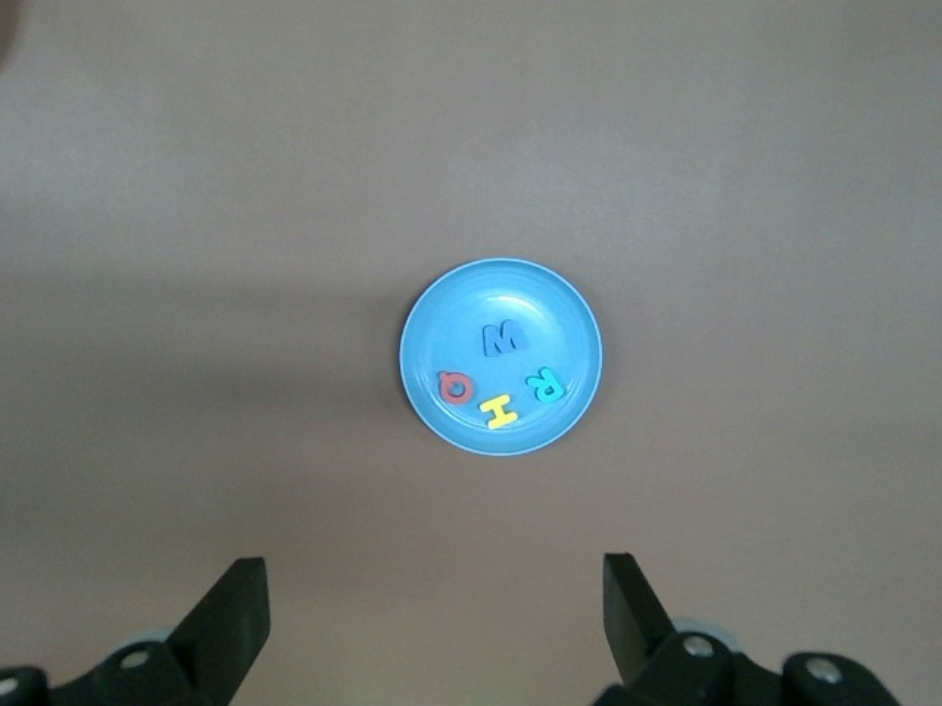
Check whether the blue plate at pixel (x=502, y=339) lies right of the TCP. Yes.
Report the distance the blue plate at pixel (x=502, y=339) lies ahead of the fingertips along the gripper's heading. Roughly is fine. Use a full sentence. In the gripper's forward direction, the gap from the tips to the blue plate at pixel (x=502, y=339) measures 41 cm.
